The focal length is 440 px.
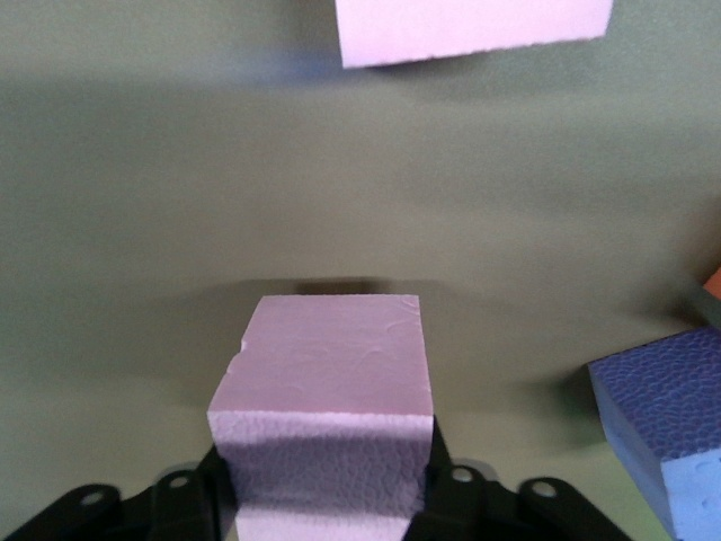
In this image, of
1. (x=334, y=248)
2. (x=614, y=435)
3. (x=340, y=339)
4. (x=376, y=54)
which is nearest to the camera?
(x=376, y=54)

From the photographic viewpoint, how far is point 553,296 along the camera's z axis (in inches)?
7.69

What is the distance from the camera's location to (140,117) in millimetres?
157

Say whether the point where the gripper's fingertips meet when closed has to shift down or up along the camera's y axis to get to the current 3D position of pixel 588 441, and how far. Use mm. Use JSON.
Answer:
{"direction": "down", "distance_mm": 33}

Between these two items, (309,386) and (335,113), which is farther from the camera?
(335,113)

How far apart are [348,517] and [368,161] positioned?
0.12 metres

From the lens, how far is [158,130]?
159 millimetres

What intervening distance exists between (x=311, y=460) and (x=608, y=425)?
0.538ft

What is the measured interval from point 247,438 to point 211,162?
0.10m

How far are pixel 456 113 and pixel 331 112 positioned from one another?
4.5cm

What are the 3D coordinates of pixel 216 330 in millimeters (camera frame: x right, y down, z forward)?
(-67, 27, 199)

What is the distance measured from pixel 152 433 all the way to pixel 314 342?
5.21 inches

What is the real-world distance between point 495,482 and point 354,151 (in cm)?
11.9

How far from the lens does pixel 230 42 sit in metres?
0.15

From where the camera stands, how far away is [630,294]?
195 millimetres

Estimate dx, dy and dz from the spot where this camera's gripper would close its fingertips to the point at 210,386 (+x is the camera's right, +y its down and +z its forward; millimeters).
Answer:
(-64, -4, 49)

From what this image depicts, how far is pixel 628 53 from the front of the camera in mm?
151

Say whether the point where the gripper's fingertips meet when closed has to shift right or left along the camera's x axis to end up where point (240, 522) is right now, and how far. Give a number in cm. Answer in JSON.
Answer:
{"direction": "left", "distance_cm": 2.9}

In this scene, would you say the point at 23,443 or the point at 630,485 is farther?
the point at 630,485

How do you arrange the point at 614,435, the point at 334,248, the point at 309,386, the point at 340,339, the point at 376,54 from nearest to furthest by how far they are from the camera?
the point at 376,54 < the point at 309,386 < the point at 340,339 < the point at 334,248 < the point at 614,435

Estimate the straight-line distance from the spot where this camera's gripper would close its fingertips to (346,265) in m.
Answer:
0.07

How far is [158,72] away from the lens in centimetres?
15.0

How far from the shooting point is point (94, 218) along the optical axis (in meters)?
0.17

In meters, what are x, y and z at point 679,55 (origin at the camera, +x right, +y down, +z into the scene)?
(0.111, -0.076, 0.151)

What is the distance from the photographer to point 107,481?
24.2 cm

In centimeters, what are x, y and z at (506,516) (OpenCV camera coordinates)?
(3.4, 5.8, 10.3)

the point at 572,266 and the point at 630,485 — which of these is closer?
the point at 572,266
